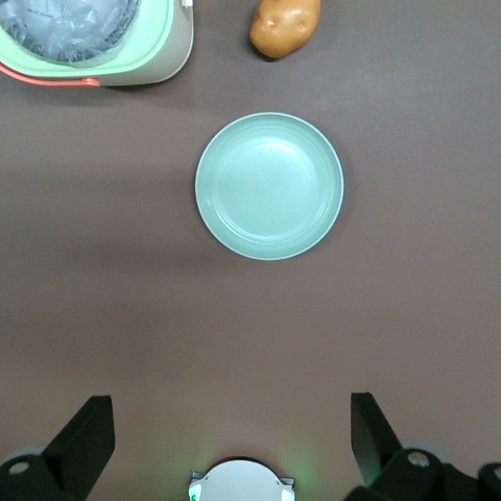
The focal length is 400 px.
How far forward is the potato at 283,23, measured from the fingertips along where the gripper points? For the fingertips to be even with the potato at 283,23, the arm must advance 13.2 inches.
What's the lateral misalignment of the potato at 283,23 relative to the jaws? The arm's lateral step to align the jaws with the potato at 283,23 is 1.3 inches to the right.
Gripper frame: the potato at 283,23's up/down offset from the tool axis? The TCP, moving up or down in the tool frame to center on the potato at 283,23, needs to go 10.7 inches up.
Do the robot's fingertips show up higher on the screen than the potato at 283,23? No.
